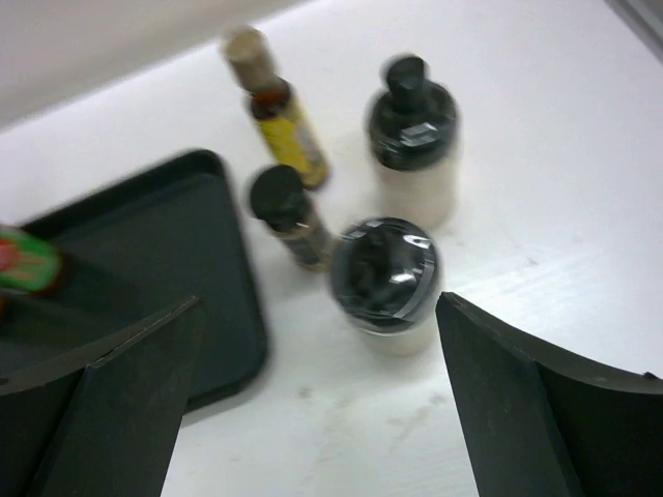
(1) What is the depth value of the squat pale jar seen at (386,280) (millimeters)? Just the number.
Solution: 209
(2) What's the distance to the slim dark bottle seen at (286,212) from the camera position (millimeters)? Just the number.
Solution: 257
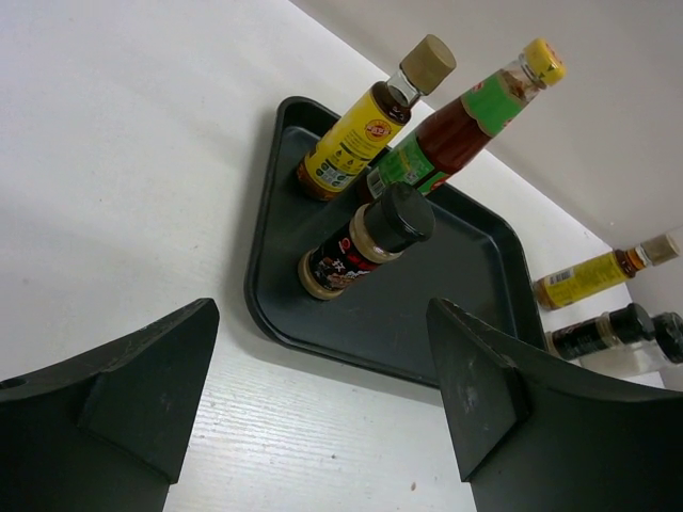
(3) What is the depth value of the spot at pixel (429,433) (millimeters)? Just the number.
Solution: 325
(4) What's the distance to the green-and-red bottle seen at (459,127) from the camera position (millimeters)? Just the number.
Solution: 318
